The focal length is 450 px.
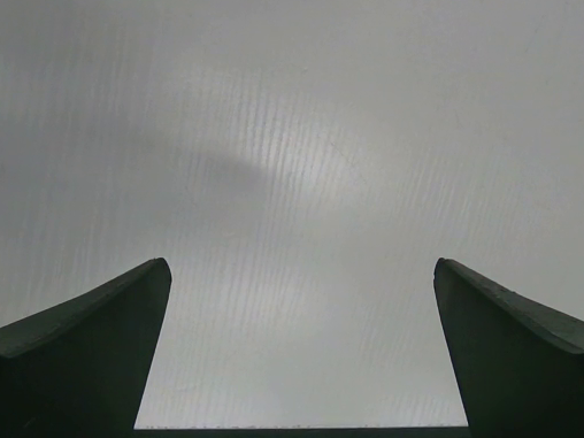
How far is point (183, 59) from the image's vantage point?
0.208 metres

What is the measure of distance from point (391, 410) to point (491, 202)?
0.153 m

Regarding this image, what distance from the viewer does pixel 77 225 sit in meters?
0.213

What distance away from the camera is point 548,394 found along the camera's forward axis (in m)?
0.078

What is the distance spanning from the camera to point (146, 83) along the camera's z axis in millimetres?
206

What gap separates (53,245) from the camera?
21.2cm

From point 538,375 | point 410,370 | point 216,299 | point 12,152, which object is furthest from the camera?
point 410,370

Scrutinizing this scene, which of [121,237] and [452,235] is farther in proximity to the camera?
[452,235]

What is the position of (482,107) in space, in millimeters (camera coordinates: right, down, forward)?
(113, -66, 261)

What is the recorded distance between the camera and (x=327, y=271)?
25.8cm

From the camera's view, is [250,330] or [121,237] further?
[250,330]

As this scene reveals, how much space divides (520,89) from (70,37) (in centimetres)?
24.5

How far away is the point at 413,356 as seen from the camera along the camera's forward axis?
292 mm

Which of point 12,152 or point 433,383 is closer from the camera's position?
point 12,152

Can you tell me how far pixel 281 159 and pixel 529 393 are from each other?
17.0cm

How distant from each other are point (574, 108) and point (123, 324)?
29.7 centimetres

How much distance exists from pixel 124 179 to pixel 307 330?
132mm

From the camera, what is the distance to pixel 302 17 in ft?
0.718

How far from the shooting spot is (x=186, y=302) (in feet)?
0.782

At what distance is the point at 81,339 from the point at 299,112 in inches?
6.54

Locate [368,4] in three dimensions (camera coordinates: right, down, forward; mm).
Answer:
(39, -110, 227)

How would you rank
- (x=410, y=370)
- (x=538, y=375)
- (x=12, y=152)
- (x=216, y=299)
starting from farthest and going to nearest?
(x=410, y=370) > (x=216, y=299) > (x=12, y=152) > (x=538, y=375)

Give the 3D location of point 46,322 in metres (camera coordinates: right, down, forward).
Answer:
(-0.050, 0.021, 0.091)
